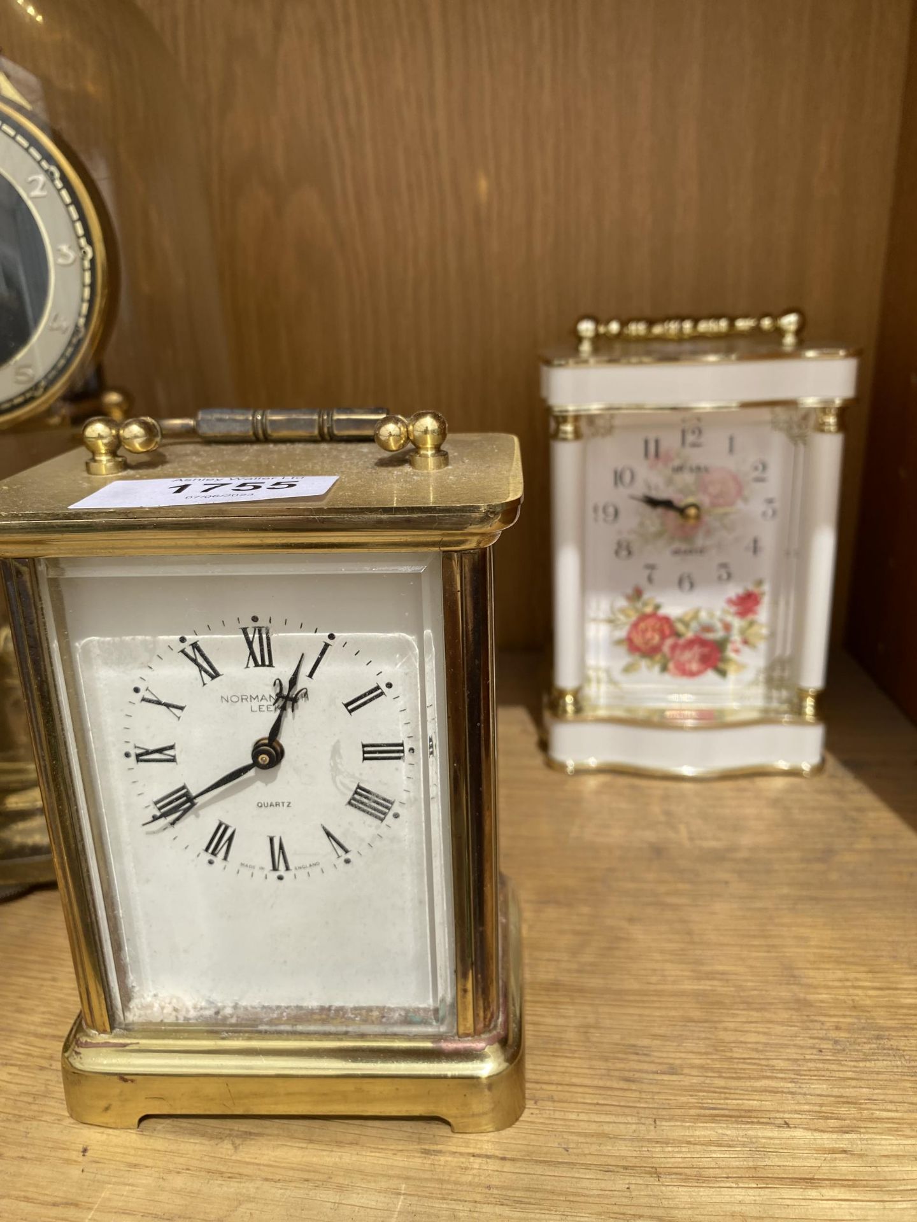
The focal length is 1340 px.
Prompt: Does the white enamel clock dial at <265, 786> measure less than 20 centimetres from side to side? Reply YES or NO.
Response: YES

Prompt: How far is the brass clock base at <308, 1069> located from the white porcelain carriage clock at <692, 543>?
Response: 18.1 centimetres

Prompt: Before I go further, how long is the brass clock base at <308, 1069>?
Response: 9.2 centimetres

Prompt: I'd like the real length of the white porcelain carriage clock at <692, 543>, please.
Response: 12.7 centimetres

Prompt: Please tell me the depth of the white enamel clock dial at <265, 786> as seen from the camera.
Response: 26.8 centimetres

